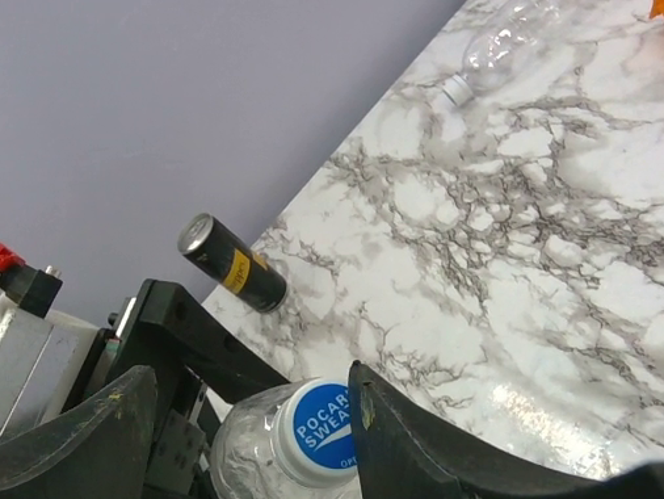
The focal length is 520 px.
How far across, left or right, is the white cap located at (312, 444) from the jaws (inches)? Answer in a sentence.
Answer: With respect to the gripper tips, the lateral displacement of the white cap located at (312, 444) is 0.7 inches right.
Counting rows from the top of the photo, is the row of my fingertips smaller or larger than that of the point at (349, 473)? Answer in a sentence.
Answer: The row number is smaller for the fingertips.
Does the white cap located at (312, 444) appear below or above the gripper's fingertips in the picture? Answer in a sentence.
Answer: In the picture, the white cap located at (312, 444) is below the gripper's fingertips.
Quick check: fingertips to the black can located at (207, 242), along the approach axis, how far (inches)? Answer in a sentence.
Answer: The remaining forward travel before the fingers are even with the black can located at (207, 242) is 13.3 inches.
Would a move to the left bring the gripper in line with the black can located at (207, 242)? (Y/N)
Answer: Y
